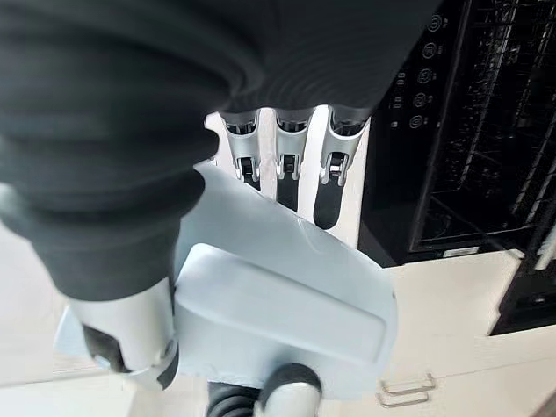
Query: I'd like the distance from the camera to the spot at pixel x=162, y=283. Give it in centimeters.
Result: 7.0 cm
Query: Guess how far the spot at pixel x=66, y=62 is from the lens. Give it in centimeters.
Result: 3.8 cm
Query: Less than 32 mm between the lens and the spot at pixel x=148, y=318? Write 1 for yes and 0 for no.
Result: 0
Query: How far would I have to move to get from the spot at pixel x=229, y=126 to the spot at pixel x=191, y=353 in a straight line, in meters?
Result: 0.099 m
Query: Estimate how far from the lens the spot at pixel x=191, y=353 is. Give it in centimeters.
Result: 9.6 cm
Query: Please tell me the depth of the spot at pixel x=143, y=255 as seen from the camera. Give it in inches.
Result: 2.4 in
